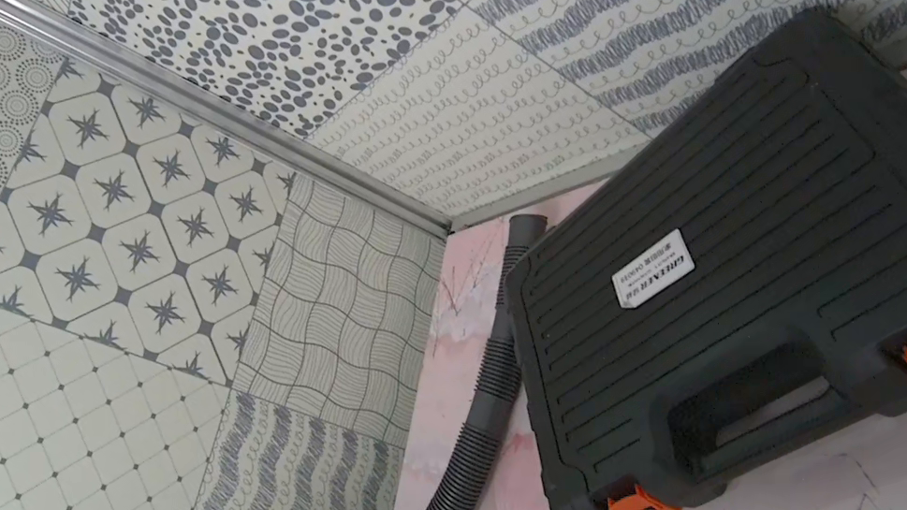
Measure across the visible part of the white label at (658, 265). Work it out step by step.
Physical size ≈ 6.6 cm
Edge pixels: (616, 292), (686, 249)
Size in the image = √((686 - 616)² + (292 - 249)²) = 82 px
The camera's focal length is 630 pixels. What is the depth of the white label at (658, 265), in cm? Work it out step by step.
Depth = focal length · physical size / size in the image = 630 · 6.6 / 82 = 50.7 cm
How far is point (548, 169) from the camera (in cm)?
83.3
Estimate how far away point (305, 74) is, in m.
0.778
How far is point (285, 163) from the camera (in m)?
0.945
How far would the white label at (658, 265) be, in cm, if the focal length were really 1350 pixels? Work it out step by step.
Depth = focal length · physical size / size in the image = 1350 · 6.6 / 82 = 108.7 cm
